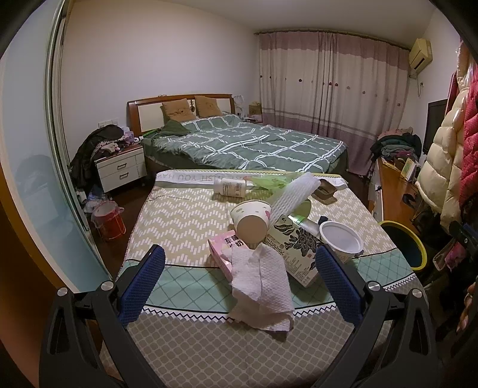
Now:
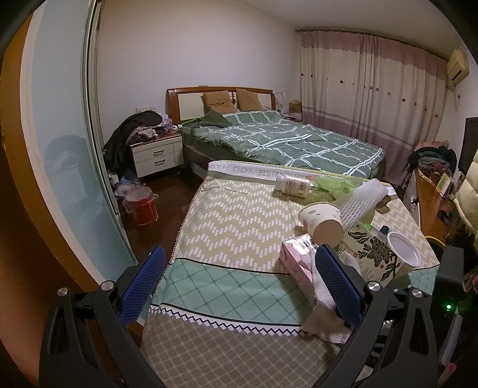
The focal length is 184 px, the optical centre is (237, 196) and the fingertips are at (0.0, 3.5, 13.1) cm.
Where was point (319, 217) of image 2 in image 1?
[242, 214]
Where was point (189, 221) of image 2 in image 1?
[138, 228]
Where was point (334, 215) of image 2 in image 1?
[256, 211]
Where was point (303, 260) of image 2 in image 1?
[224, 253]
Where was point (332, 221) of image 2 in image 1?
[252, 216]
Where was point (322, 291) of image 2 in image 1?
[239, 280]
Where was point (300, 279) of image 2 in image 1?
[224, 271]
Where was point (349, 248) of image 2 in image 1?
[275, 240]
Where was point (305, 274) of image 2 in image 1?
[225, 265]
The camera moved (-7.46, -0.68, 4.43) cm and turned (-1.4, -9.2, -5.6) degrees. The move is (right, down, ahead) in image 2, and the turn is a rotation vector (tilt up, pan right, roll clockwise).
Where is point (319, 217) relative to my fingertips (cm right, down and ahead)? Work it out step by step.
Same point in image 1: (242, 214)
Lens distortion: too large to triangulate
Depth ≈ 27.5 cm
Right of the camera ≈ 13.2 cm
Down from the camera ≈ 3.4 cm
Offset = (right, down, depth) - fingertips = (13.2, 3.4, 27.5) - (0.0, 3.5, 13.1) = (13.2, -0.1, 14.4) cm
Between the fingers? no
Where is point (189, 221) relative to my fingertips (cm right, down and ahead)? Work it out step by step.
Same point in image 1: (138, 228)
Lens distortion: too large to triangulate
Depth ≈ 36.9 cm
Right of the camera ≈ -9.9 cm
Down from the camera ≈ 5.1 cm
Offset = (right, down, depth) - fingertips = (-9.9, 5.1, 36.9) - (0.0, 3.5, 13.1) = (-9.9, 1.6, 23.8) cm
Between the fingers? no
